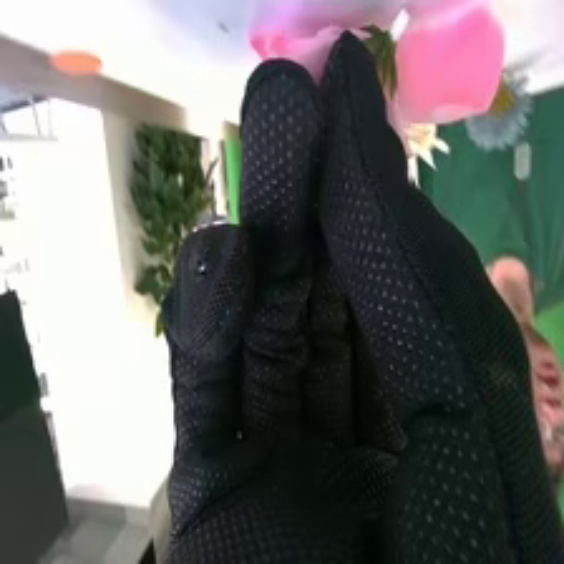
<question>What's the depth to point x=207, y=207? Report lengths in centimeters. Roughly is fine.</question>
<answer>262 centimeters</answer>
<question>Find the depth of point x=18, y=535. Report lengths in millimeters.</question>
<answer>603 millimeters</answer>
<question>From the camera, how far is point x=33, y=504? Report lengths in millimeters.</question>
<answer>632 millimeters</answer>
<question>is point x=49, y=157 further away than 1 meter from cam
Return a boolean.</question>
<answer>True</answer>
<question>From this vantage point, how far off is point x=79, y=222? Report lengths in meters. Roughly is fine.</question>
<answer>2.43 meters</answer>
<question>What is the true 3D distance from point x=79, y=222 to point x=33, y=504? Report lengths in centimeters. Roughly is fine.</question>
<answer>223 centimeters</answer>
